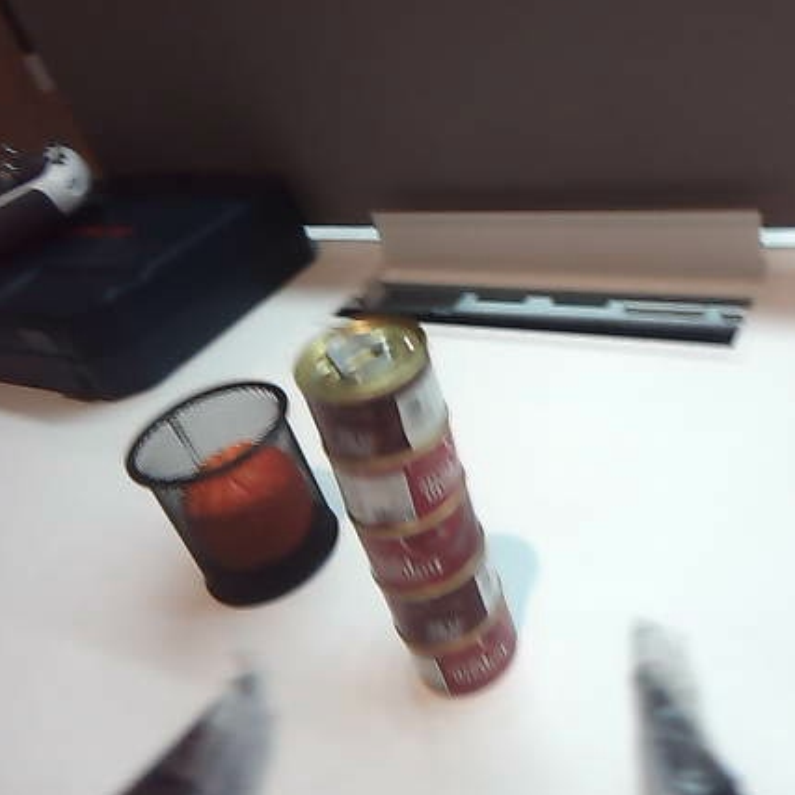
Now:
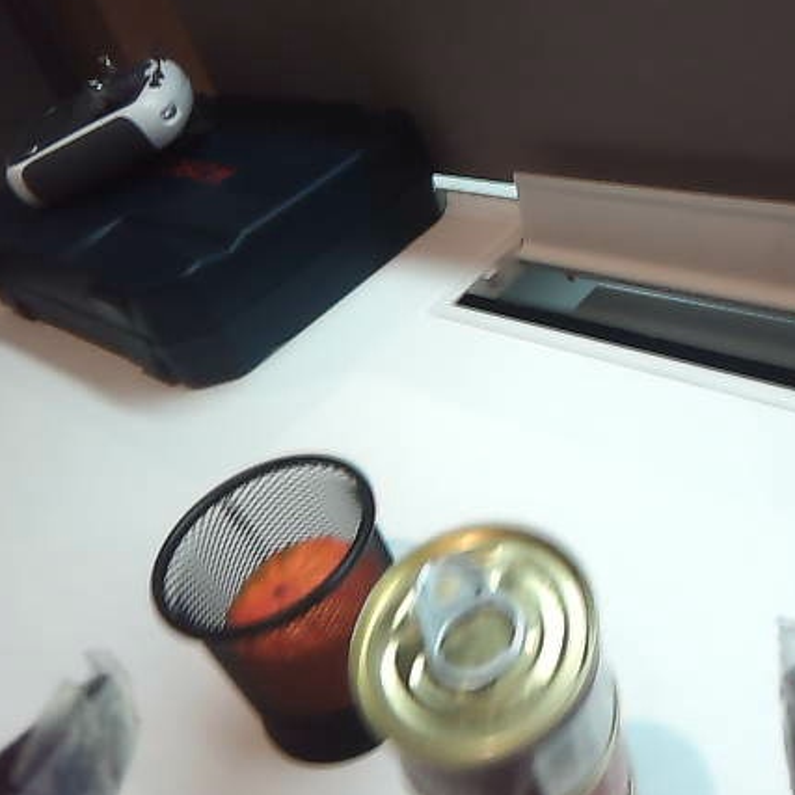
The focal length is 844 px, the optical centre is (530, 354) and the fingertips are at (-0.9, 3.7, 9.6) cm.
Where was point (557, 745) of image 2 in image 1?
[409, 399]
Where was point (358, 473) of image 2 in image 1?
[273, 387]
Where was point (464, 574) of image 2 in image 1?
[354, 339]
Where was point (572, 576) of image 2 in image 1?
[414, 331]
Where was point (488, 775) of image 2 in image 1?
[374, 418]
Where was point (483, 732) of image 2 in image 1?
[368, 387]
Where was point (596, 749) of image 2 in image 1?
[434, 415]
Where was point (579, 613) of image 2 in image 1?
[418, 343]
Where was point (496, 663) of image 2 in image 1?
[374, 362]
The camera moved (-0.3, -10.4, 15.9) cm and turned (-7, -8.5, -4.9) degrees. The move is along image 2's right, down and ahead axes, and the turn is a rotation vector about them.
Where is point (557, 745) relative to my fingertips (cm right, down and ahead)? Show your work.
Same point in image 1: (409, 399)
Lens distortion: small
Corrected for the turn = (409, 399) rotated by (7, 8.5, 4.9) degrees = (536, 291)
Parallax in y = 291 - 745 = -454 px
Pixels from centre = 291 - 354 = -63 px
Depth = (focal length × move down - pixels from centre × move ahead) / parallax = (844 × (-10.4) - (-63) × 15.9) / (-454) = (-8777.6 - (-1001.7)) / (-454) = -7775.9 / (-454) = 17.1 cm
Right of the camera = (x - centre x) × depth / focal length = (557 - 530) × 17.1 / 844 = 0.5 cm
Down from the camera = (y - centre y) × depth / focal length = (745 - 354) × 17.1 / 844 = 7.9 cm
Offset = (right, down, depth) - fingertips = (0.5, 7.9, 17.1) - (-0.9, 3.7, 9.6) = (1.4, 4.2, 7.5) cm
Would closing now pinch that exact spot? no
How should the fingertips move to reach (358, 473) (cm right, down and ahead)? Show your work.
Same point in image 1: (273, 387)
Lens distortion: small
Corrected for the turn = (273, 387) rotated by (7, 8.5, 4.9) degrees = (407, 268)
Parallax in y = 268 - 473 = -205 px
Pixels from centre = 268 - 354 = -86 px
Depth = (focal length × move down - pixels from centre × move ahead) / parallax = (844 × (-10.4) - (-86) × 15.9) / (-205) = (-8777.6 - (-1367.4)) / (-205) = -7410.2 / (-205) = 36.1 cm
Right of the camera = (x - centre x) × depth / focal length = (358 - 530) × 36.1 / 844 = -7.4 cm
Down from the camera = (y - centre y) × depth / focal length = (473 - 354) × 36.1 / 844 = 5.1 cm
Offset = (right, down, depth) - fingertips = (-7.4, 5.1, 36.1) - (-0.9, 3.7, 9.6) = (-6.5, 1.4, 26.5) cm
Would closing now pinch that exact spot? no
